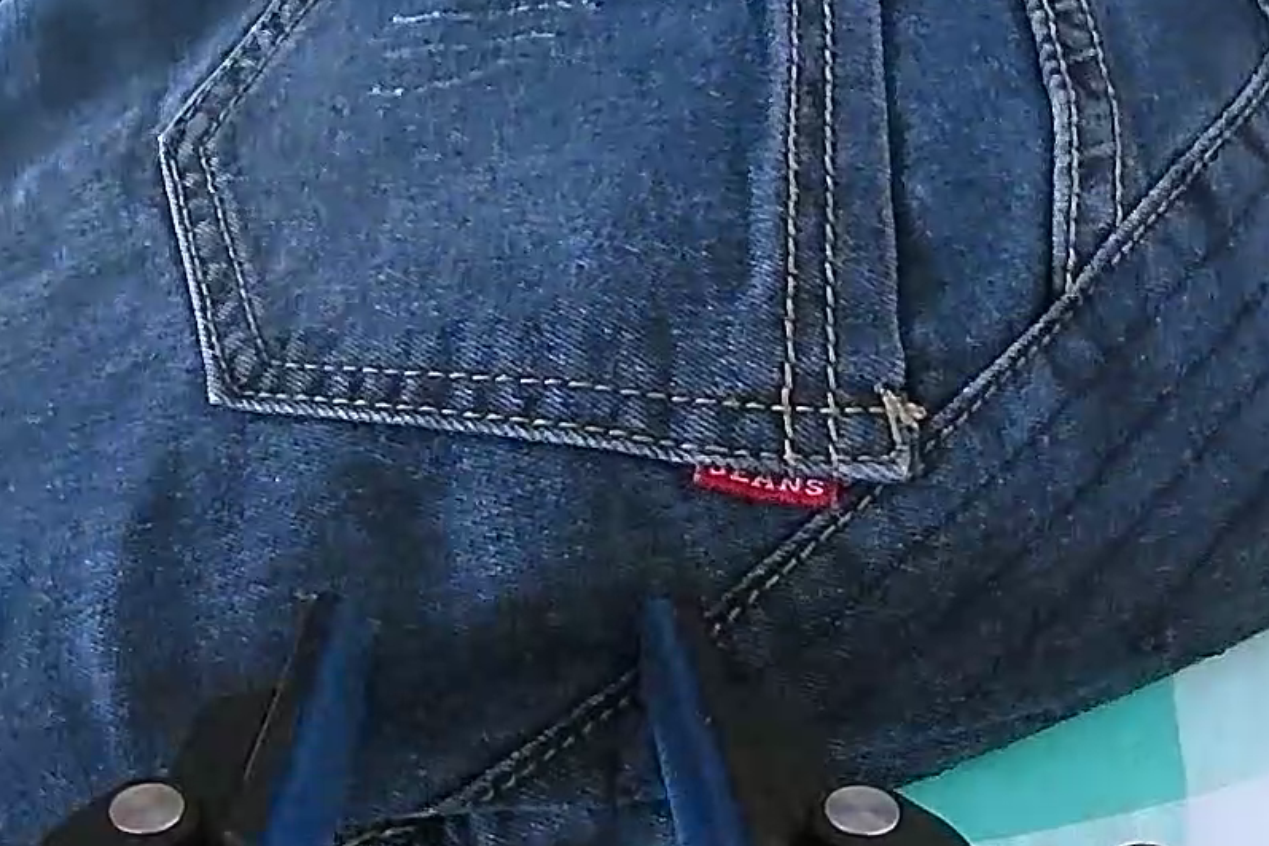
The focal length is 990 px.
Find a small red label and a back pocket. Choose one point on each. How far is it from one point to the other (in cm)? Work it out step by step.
Small red label: pixel (733, 481), depth ≈ 13.0 cm
Back pocket: pixel (546, 150), depth ≈ 15.9 cm
Offset across the image ≈ 5.7 cm
Depth offset = 15.9 − 13.0 = 2.9 cm
Distance = √(offset across the image² + depth offset²) = √(5.7² + 2.9²) = 6.4 cm
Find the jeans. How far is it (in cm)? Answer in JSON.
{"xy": [892, 193], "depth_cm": 13.9}
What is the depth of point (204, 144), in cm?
18.2
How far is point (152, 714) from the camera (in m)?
0.140
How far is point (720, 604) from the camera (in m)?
0.127
